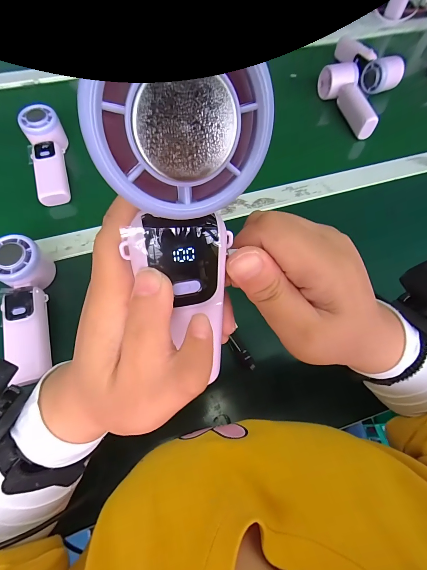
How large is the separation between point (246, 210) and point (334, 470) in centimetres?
34.0

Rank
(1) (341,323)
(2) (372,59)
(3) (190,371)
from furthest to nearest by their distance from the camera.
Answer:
1. (2) (372,59)
2. (1) (341,323)
3. (3) (190,371)

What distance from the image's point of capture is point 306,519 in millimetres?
177

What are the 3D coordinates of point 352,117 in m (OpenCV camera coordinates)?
(0.253, -0.304, 0.525)

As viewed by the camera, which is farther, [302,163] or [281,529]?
[302,163]

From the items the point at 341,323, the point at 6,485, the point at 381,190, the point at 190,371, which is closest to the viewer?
the point at 190,371

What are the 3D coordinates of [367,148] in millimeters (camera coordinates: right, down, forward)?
(454, -402, 850)

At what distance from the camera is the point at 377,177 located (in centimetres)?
49.6

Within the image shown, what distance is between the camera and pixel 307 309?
0.137 m

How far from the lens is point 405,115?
73.1 cm

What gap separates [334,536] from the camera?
16.5cm

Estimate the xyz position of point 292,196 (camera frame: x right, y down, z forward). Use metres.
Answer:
(0.123, -0.138, 0.450)

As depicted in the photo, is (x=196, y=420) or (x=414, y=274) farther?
(x=196, y=420)

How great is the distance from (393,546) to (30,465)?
0.200 metres

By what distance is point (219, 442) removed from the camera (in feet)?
0.774

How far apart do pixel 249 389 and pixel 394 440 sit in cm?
21.1

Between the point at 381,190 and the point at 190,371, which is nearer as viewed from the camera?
the point at 190,371

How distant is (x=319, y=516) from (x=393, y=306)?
0.465 ft

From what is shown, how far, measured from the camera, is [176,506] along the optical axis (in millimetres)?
185

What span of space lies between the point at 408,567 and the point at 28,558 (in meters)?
0.218

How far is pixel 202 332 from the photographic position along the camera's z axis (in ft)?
0.380

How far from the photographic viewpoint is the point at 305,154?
706mm

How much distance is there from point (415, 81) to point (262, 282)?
91.6 centimetres
